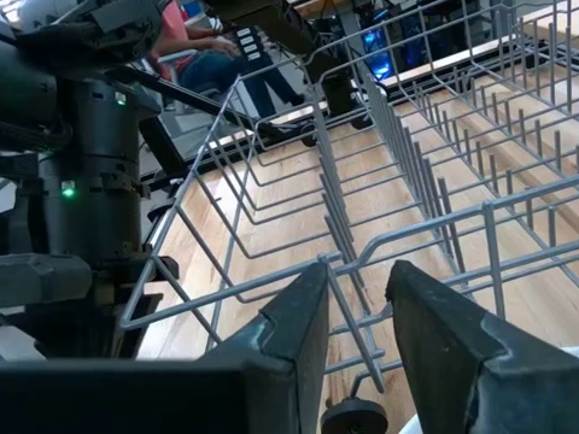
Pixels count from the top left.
**Question:** What's farther from the viewpoint: the spot at 314,295 or the spot at 51,277?
A: the spot at 314,295
B: the spot at 51,277
**Answer:** B: the spot at 51,277

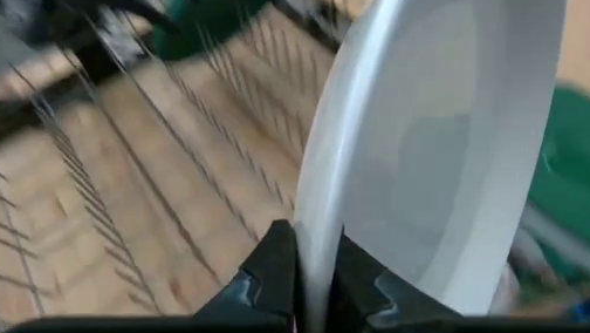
**Question:** What's farther from the viewpoint: the spot at 84,181 or the spot at 441,175?
A: the spot at 84,181
B: the spot at 441,175
**Answer:** A: the spot at 84,181

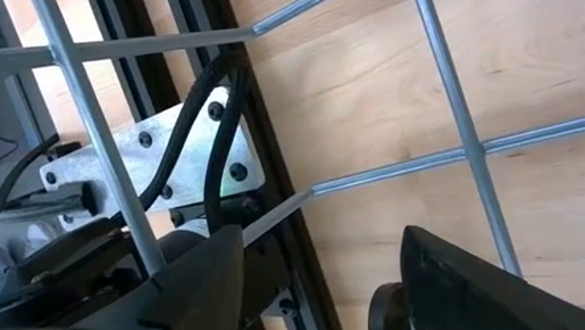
**Question:** What's farther from the viewpoint: the spot at 49,223 or the spot at 246,133?
A: the spot at 246,133
B: the spot at 49,223
**Answer:** B: the spot at 49,223

